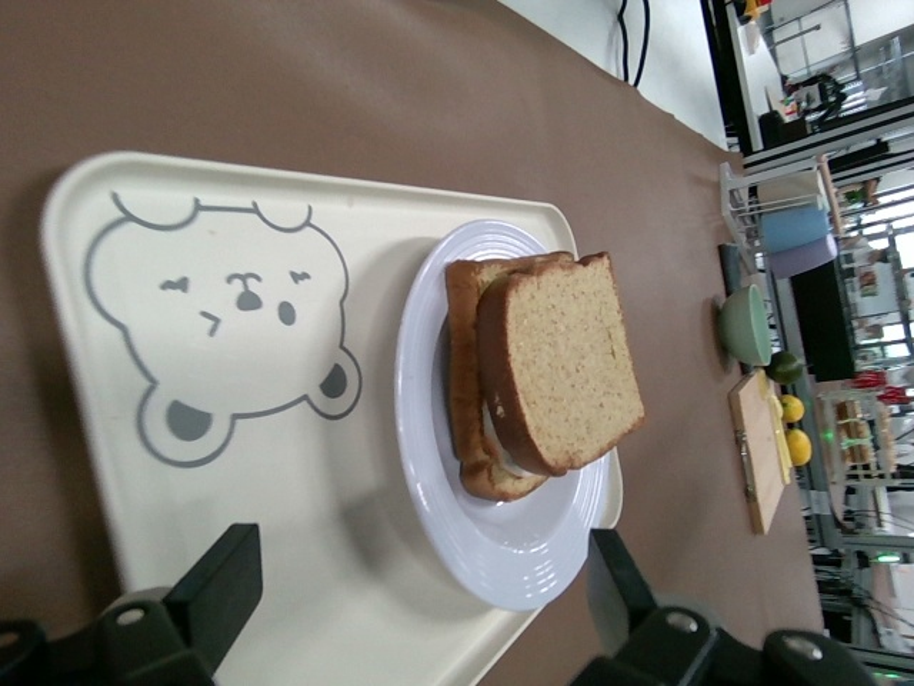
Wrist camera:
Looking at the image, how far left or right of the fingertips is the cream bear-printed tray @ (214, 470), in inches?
left 3.2 in
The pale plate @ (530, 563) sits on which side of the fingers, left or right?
right
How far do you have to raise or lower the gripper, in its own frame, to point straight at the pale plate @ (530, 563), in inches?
down 2.9 in
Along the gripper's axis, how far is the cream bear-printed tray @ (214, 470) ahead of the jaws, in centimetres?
4.4 cm
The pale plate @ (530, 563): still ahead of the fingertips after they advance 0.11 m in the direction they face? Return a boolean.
true
